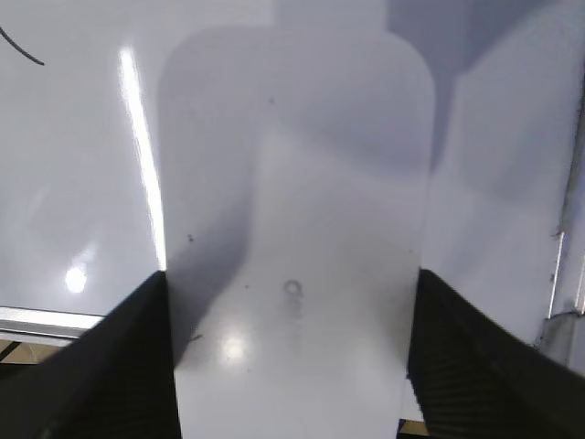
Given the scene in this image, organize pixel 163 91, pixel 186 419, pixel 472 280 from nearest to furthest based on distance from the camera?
pixel 163 91 → pixel 186 419 → pixel 472 280

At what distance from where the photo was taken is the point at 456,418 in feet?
0.281

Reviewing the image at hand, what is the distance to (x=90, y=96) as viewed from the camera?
0.694ft

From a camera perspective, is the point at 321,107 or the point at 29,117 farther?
the point at 29,117

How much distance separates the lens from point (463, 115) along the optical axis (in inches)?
7.06

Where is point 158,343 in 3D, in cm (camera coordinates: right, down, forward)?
(-3.0, 3.1, 10.0)

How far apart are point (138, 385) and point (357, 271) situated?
5.6 cm

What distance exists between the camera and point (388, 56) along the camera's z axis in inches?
4.07

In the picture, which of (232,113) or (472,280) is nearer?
(232,113)

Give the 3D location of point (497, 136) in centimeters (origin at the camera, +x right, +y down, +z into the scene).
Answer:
(8.1, -2.6, 18.0)

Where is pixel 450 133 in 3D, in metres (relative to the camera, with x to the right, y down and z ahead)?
(0.063, -0.028, 0.183)

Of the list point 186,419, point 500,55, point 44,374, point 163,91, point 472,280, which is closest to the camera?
point 44,374

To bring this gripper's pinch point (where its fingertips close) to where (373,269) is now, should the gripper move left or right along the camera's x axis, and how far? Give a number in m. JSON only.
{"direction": "right", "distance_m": 0.021}

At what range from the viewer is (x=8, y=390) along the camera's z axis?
6.8cm

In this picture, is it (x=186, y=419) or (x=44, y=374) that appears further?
(x=186, y=419)

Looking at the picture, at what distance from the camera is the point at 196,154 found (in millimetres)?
103

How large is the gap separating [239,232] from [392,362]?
0.185ft

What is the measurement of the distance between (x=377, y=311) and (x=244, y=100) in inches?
2.49

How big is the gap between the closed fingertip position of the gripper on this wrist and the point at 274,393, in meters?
0.028

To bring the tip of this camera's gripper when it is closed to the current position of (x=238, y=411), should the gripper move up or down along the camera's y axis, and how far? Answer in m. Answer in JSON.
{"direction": "down", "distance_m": 0.032}

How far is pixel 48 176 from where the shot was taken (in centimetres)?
23.5

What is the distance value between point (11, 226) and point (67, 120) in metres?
0.080

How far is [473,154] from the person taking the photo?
18.5 centimetres

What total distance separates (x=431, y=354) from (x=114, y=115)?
0.178 metres

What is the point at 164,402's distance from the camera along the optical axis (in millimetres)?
105

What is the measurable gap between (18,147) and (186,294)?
17.4 cm

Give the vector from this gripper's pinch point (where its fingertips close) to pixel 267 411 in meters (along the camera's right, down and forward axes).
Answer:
(-0.006, 0.033, 0.005)
